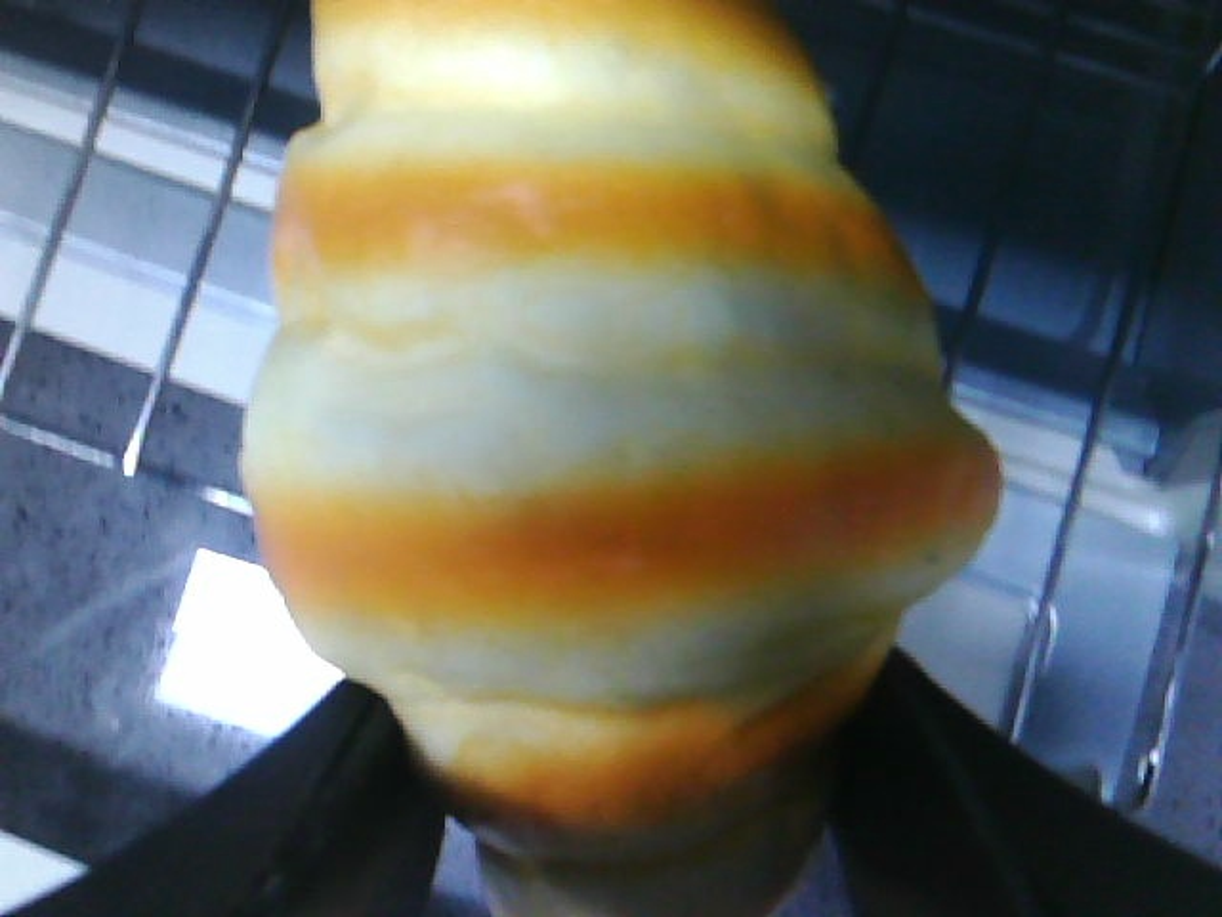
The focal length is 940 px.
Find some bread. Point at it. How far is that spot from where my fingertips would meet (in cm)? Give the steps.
Where the fingertips would meet: at (628, 694), depth ~ 11.7 cm
Bread: at (613, 467), depth ~ 7.1 cm
Ahead = object depth - fingertip depth = 7.1 - 11.7 = -4.6 cm
Right of the fingertips ~ -0.2 cm
Down from the fingertips ~ -3.0 cm
Straight-line distance = sqrt(ahead**2 + right**2 + down**2) = sqrt((-4.6)**2 + (-0.2)**2 + (-3.0)**2) = 5.5 cm
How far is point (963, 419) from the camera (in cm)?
8.8
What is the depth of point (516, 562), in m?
0.071
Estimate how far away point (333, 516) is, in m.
0.076
